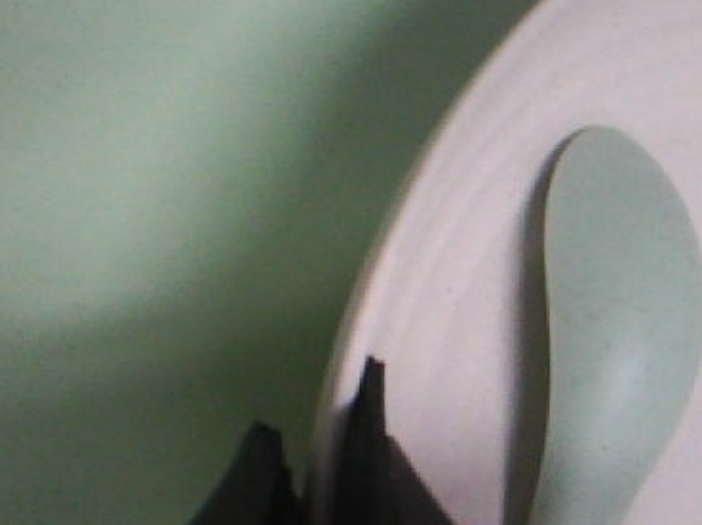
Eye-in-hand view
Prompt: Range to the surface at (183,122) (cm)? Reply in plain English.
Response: Relative to the camera, the surface at (183,122) sits at a depth of 17.2cm.

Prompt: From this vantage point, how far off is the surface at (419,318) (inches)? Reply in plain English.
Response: The z-distance from the camera to the surface at (419,318) is 6.3in.

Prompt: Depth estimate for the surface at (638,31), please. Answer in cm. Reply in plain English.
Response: The z-distance from the camera to the surface at (638,31) is 18.0cm.

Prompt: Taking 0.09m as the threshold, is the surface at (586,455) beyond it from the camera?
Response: yes

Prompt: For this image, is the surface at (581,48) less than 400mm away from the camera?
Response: yes

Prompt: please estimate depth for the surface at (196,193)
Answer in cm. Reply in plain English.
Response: The surface at (196,193) lies at roughly 17.1cm from the camera.

